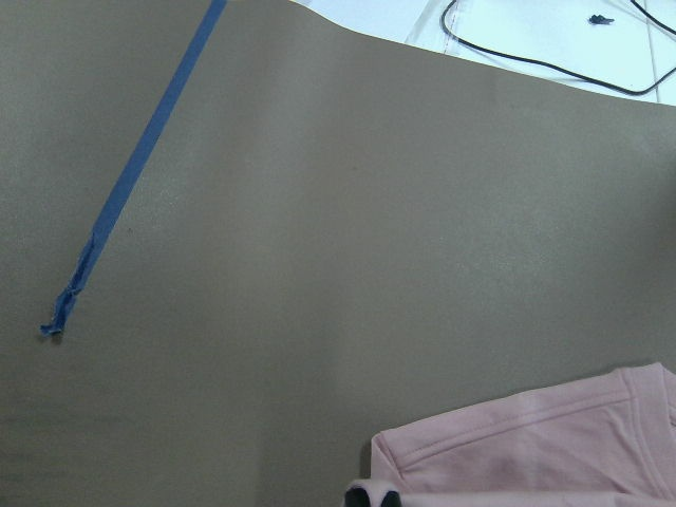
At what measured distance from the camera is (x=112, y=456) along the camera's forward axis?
212 mm

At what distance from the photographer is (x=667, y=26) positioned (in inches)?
22.25

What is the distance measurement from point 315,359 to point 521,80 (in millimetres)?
247

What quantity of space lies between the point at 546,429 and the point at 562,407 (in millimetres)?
15

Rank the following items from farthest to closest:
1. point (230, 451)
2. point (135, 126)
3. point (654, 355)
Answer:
point (135, 126) > point (654, 355) > point (230, 451)

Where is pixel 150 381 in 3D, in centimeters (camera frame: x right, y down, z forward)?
(-8.7, 5.8, 22.7)

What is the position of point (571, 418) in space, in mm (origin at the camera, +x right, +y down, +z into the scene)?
(115, 80, 242)

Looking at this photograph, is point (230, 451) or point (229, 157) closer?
point (230, 451)

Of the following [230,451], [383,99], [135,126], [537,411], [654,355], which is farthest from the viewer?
[383,99]

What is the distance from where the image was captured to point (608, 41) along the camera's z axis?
21.30 inches

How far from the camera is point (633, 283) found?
0.281 meters

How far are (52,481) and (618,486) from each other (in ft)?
0.832

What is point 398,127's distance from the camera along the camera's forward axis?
1.029ft

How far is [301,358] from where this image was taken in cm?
24.0

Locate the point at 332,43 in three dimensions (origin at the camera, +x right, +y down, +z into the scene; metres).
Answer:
(-0.004, -0.147, 0.340)

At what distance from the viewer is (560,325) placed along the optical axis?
0.867ft

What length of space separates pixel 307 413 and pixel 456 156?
0.592ft

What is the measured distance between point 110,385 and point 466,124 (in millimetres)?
257

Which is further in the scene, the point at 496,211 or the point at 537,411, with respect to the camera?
the point at 496,211

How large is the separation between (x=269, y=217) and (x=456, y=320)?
0.380ft

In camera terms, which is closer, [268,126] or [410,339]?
[410,339]

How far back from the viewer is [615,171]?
31.7 centimetres

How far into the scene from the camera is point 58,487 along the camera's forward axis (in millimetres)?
205
